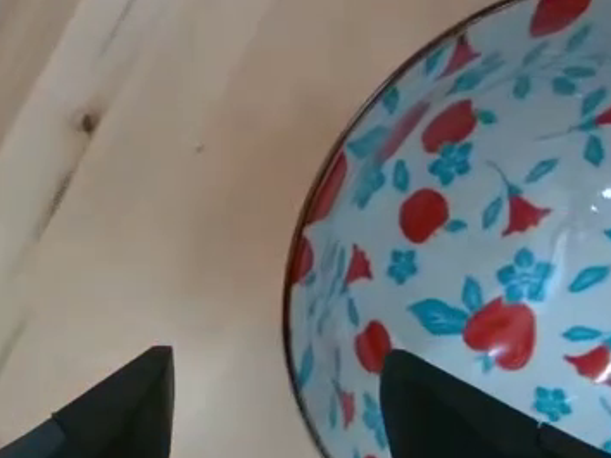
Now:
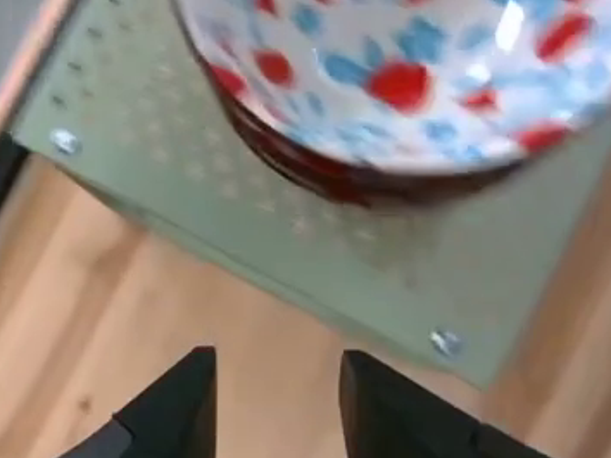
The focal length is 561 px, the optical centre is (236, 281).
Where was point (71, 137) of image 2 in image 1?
out of view
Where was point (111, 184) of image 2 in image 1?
out of view
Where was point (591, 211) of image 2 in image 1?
out of view
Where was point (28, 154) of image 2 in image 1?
out of view
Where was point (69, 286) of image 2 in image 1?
out of view
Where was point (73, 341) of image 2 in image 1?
out of view
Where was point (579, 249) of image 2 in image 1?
out of view
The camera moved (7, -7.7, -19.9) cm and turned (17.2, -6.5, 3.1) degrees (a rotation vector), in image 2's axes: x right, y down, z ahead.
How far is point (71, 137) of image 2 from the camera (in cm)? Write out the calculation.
Match in image 1: out of view, so can't triangulate
Estimated depth: about 22.5 cm
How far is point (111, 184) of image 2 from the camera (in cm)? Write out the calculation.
Match in image 1: out of view, so can't triangulate
Estimated depth: about 22.4 cm
